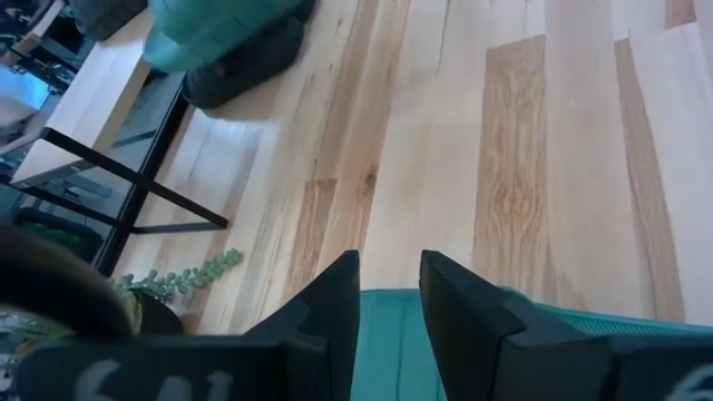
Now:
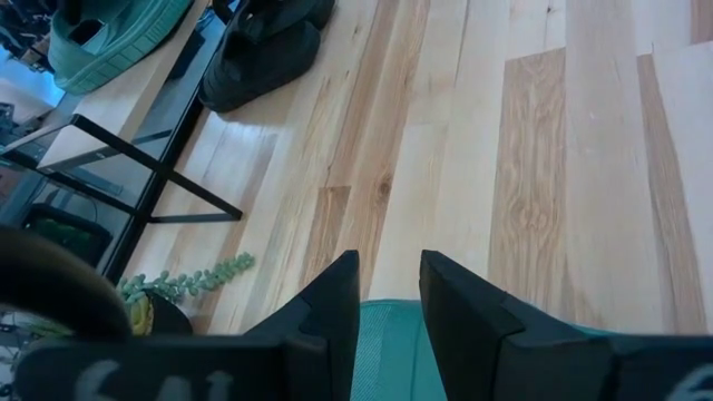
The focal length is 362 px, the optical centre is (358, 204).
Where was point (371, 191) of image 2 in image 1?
[357, 183]
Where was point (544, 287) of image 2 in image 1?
[527, 272]
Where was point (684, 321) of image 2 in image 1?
[662, 299]
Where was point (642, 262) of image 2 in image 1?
[621, 243]
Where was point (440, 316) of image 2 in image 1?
on the gripper
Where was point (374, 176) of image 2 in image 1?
[360, 168]
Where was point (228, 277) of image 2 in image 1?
[218, 274]
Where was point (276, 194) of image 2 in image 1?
[263, 189]
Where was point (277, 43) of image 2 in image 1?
[260, 38]
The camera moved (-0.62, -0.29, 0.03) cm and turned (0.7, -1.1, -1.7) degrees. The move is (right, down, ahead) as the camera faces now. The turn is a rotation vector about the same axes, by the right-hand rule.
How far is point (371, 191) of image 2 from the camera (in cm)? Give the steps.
In image 1: (357, 183)
Lens distortion: small
Without the rotation = (357, 183) rotated by (-0.7, 1.1, 1.7) degrees = (365, 188)
Parallax in x = 365 - 371 = -6 px, too small to triangulate
Estimated depth: about 32.8 cm
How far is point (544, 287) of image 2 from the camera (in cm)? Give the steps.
In image 1: (527, 272)
Lens distortion: small
Without the rotation = (527, 272) rotated by (-0.7, 1.1, 1.7) degrees = (534, 282)
Parallax in x = 534 - 544 = -10 px
Pixels from centre = 534 - 358 = 176 px
Depth = (focal length * move right - pixels from centre * move ahead) / parallax = (362 * (-0.62) - 176 * 0.03) / (-10) = (-224.44 - 5.28) / (-10) = -229.72 / (-10) = 23.0 cm
